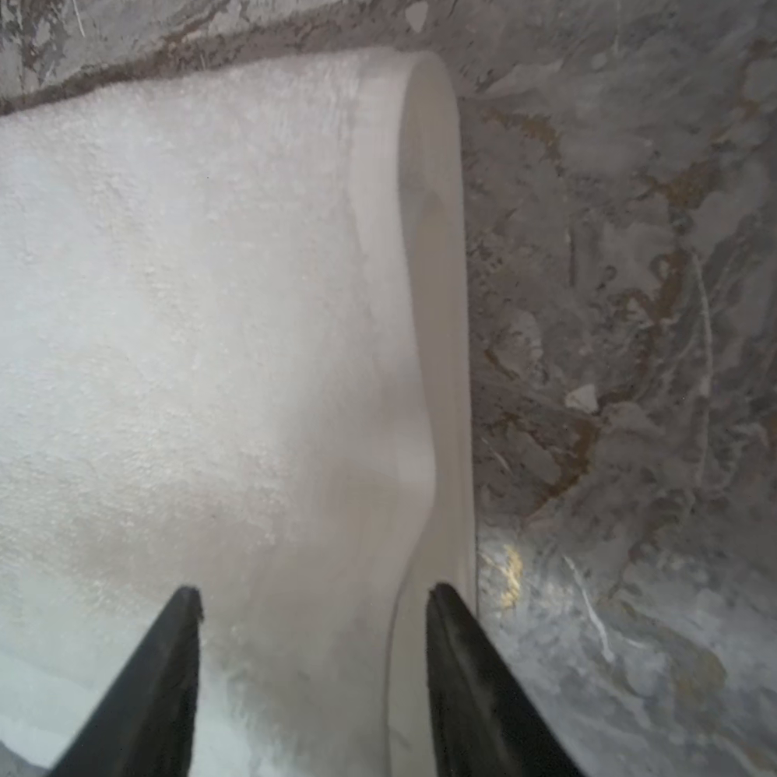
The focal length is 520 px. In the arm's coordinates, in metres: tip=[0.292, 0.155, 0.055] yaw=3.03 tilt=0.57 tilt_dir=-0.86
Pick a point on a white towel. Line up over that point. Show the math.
White towel: at (33, 367)
Spot straight below the gripper: (380, 515)
Error right in the picture ~ -0.096 m
Error up in the picture ~ 0.032 m
Picture right, in the arm's axes = (cos(yaw), sin(yaw)) = (cos(3.03), sin(3.03)) = (-0.994, 0.111)
Picture up, in the arm's axes = (-sin(yaw), cos(yaw)) = (-0.111, -0.994)
Move = error right * picture right + error up * picture up = -0.096 * (-0.994, 0.111) + 0.032 * (-0.111, -0.994) = (0.092, -0.042) m
Goal = tip + move = (0.292, 0.155) + (0.092, -0.042) = (0.384, 0.113) m
Distance to move = sqrt(0.092**2 + (-0.042)**2) = 0.101 m
Lined up before moving (within 0.02 m)? 0.101 >= 0.02, so no
